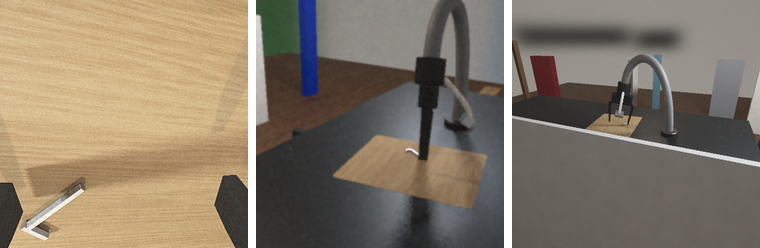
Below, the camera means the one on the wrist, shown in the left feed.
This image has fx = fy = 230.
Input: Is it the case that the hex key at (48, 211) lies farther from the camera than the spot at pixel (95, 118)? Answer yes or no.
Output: yes
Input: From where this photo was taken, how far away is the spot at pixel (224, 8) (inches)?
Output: roughly 3.9 inches
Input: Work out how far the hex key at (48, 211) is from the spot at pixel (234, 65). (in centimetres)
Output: roughly 13.1 centimetres
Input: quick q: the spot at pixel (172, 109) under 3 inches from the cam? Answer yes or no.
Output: no
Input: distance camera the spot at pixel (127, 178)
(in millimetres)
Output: roughly 141 millimetres
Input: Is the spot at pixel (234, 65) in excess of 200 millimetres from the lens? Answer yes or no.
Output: no
